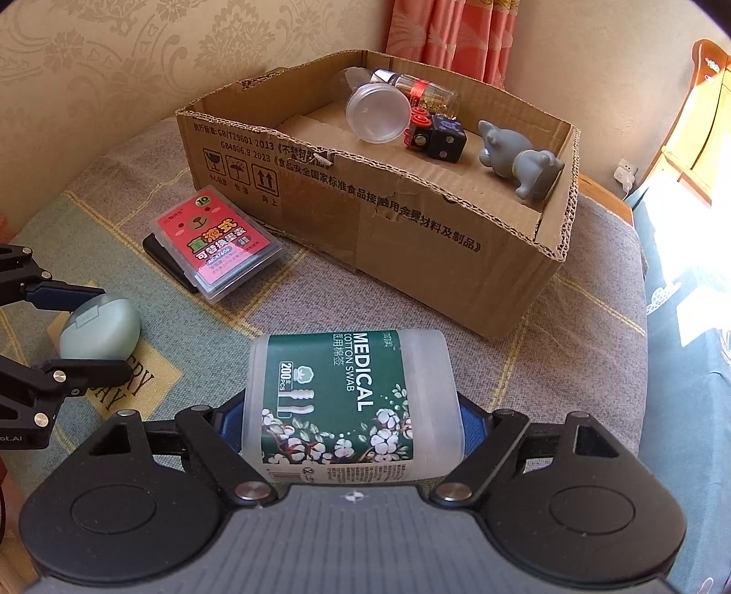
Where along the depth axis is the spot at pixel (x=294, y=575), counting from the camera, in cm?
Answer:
Its depth is about 4 cm.
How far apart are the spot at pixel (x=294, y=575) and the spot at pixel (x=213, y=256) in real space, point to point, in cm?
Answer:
It comes to 18 cm.
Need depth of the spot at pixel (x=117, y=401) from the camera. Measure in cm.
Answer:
About 15 cm.
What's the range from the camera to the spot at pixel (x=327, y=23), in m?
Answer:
Depth: 0.48 m.
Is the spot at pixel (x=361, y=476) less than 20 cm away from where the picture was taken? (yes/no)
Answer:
yes
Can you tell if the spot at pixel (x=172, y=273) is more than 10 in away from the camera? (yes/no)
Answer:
no
